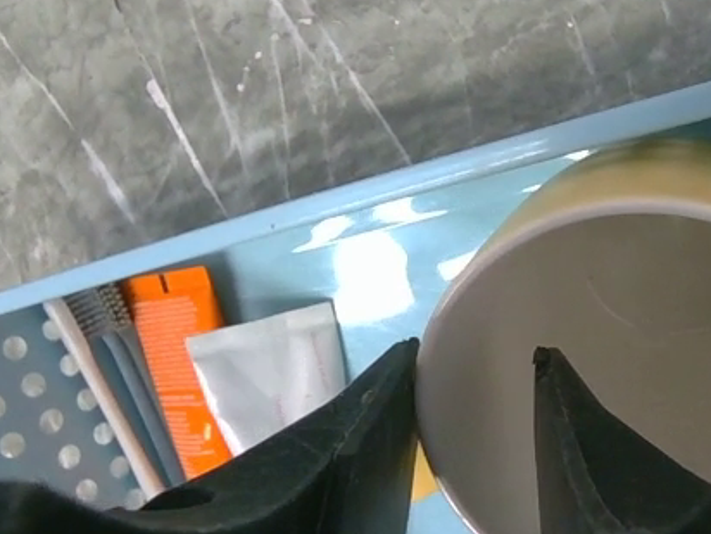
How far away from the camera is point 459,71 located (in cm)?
22.0

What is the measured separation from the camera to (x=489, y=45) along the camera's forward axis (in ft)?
0.701

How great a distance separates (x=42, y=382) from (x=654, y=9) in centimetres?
24.2

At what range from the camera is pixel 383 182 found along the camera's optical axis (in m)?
0.150

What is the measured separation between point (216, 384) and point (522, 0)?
158 millimetres

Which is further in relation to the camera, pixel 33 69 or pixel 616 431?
pixel 33 69

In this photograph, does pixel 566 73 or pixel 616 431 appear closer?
pixel 616 431

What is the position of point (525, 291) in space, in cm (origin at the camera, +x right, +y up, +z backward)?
(4.0, -0.6, -17.3)

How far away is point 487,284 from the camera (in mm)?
141

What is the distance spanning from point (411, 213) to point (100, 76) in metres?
0.124

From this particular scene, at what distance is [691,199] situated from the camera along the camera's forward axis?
10.4 centimetres

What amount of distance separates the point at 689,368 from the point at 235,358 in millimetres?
149

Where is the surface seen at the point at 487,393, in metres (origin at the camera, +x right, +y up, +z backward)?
(0.027, -0.025, -0.148)

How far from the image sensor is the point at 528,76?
21.1 centimetres

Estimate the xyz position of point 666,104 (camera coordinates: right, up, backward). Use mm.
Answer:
(53, 28, -121)

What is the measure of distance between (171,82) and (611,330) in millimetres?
169

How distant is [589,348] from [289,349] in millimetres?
108

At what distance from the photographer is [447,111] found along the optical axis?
226 mm

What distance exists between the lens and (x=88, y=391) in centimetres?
30.5

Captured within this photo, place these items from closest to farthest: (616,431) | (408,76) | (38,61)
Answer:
(616,431) < (408,76) < (38,61)

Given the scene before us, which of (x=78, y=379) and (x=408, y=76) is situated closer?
(x=408, y=76)

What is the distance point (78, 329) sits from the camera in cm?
29.3

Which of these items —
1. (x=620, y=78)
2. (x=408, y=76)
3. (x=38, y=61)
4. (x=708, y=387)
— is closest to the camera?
(x=708, y=387)
